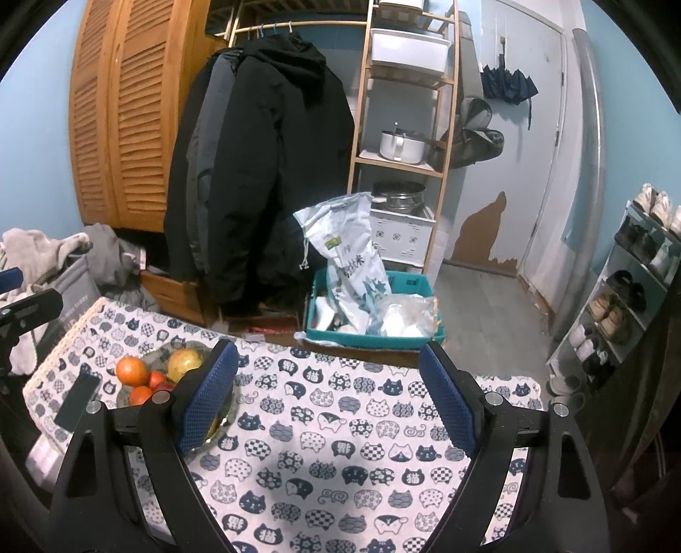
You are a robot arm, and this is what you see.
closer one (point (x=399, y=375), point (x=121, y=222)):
point (x=399, y=375)
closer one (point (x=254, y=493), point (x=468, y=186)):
point (x=254, y=493)
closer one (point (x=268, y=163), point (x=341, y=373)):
point (x=341, y=373)
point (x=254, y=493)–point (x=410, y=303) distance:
52.8 centimeters
